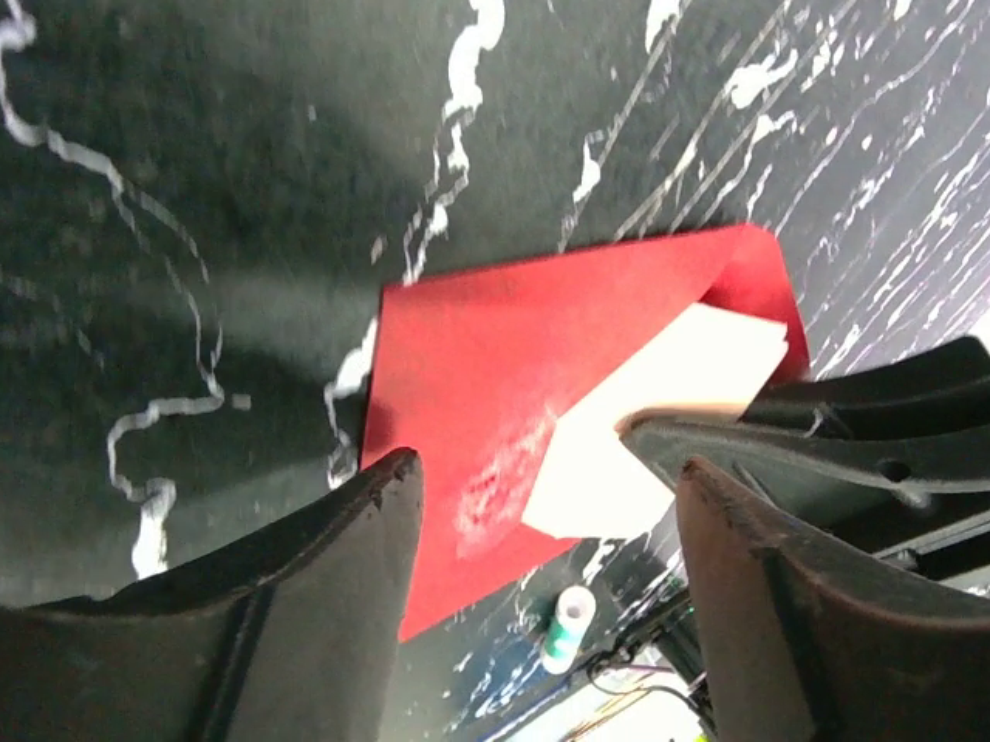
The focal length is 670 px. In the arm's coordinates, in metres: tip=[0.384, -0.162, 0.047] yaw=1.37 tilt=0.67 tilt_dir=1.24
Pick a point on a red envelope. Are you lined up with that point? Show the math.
Red envelope: at (508, 336)
Spot straight below the gripper: (481, 382)
Gap right in the image ≈ 0.008 m
Gap up in the image ≈ 0.011 m
Image right, in the arm's axes = (cos(yaw), sin(yaw)) = (cos(1.37), sin(1.37)) = (0.199, 0.980)
Image up, in the arm's axes = (-sin(yaw), cos(yaw)) = (-0.980, 0.199)
Move = gap right × image right + gap up × image up = 0.008 × (0.199, 0.980) + 0.011 × (-0.980, 0.199) = (-0.009, 0.010) m
New position = tip + move = (0.384, -0.162) + (-0.009, 0.010) = (0.375, -0.152) m
Length of the move = √((-0.009)² + 0.010²) = 0.013 m
Lined up (within 0.02 m)? 0.013 < 0.02, so yes
